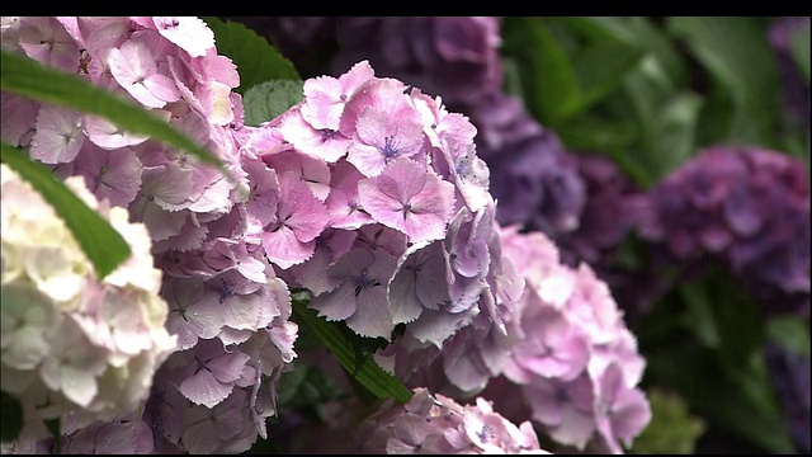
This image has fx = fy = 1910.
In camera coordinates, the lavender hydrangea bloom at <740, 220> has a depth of 1374 mm.
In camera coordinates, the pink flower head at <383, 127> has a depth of 879 mm.
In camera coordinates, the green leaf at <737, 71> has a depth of 1637 mm.
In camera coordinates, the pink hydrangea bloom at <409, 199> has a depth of 866 mm.
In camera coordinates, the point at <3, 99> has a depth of 835 mm.
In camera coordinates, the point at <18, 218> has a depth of 764 mm.
